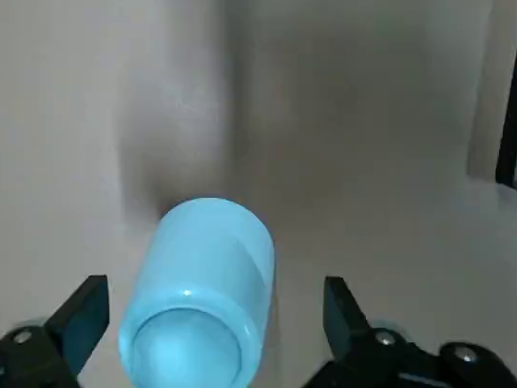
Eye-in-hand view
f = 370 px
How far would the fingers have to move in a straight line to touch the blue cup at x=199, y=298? 0.027 m
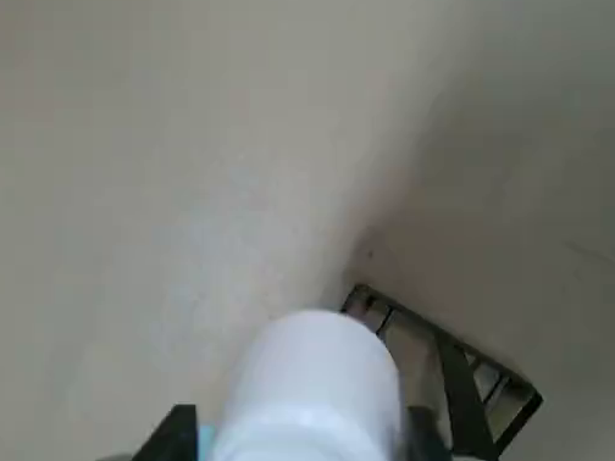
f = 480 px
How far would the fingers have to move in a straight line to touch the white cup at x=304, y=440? 0.034 m
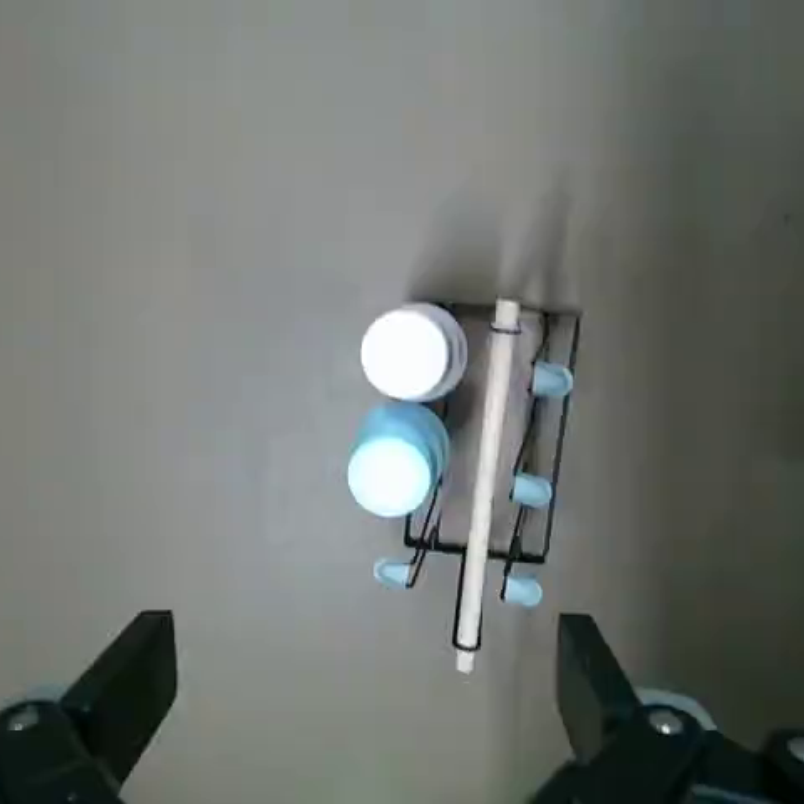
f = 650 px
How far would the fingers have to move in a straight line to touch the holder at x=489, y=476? 0.266 m
